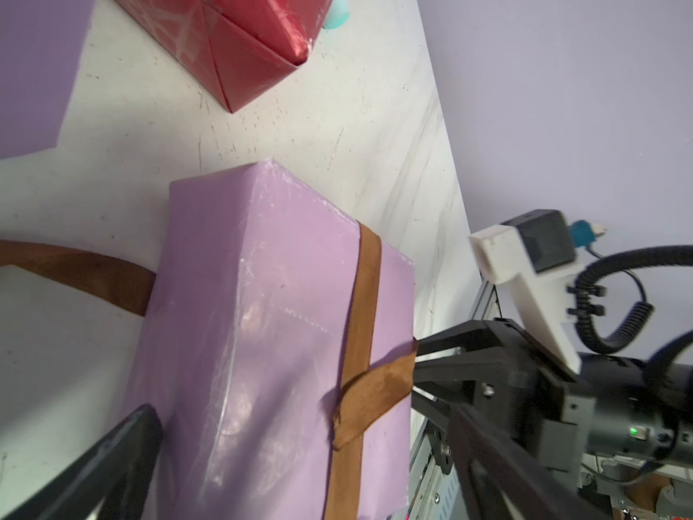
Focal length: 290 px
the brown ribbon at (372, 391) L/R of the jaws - right
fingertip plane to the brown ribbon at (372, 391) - 0.03 metres
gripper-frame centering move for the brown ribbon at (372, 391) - 0.03 metres to the right, then 0.03 metres down
